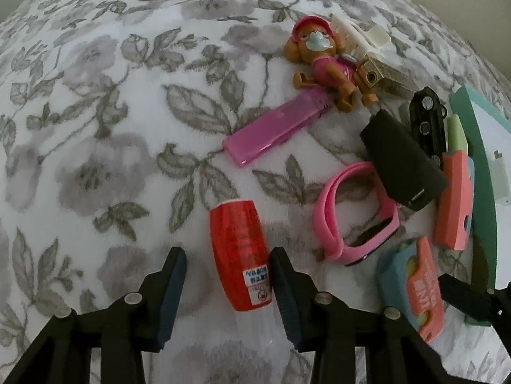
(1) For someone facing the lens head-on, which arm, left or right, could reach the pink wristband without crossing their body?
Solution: left
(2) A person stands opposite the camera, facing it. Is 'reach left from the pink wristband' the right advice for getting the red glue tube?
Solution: no
